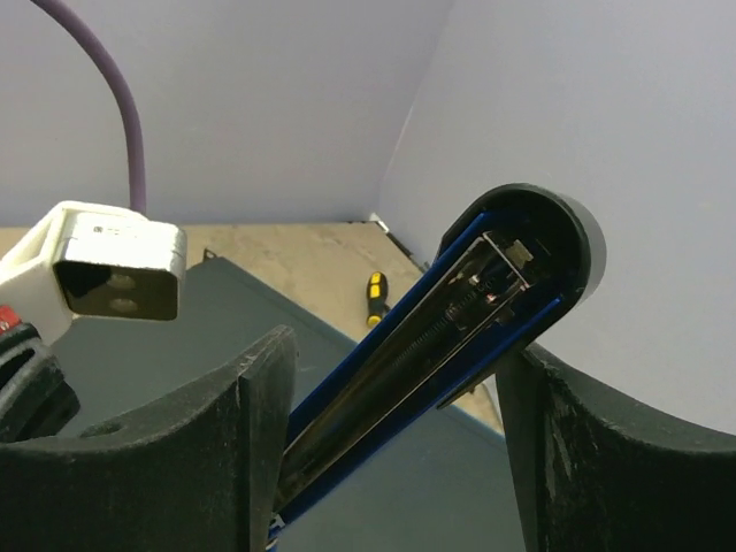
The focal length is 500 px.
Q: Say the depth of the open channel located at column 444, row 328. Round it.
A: The camera's distance to the open channel located at column 444, row 328 comes out to 12 cm.
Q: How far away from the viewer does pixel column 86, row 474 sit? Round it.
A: Pixel column 86, row 474 appears at a camera distance of 5 cm.
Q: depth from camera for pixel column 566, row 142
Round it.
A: The distance between the lens and pixel column 566, row 142 is 63 cm.
